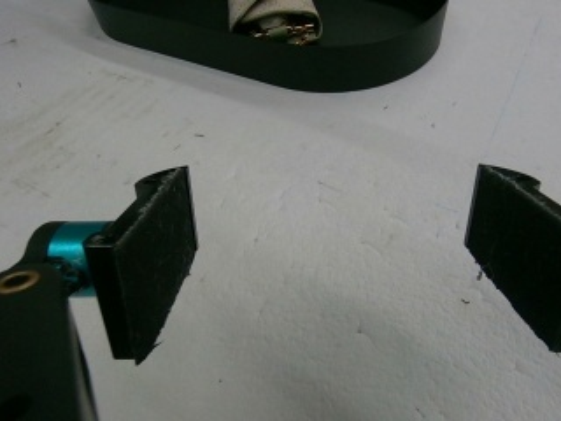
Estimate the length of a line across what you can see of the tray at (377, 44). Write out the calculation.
Real size ≈ 21.3 cm
Opposite edges: (137, 45), (437, 45)
Apparent size = 437 - 137 = 300 px
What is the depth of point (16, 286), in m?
0.064
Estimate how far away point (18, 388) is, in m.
0.047
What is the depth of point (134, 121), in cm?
22.7
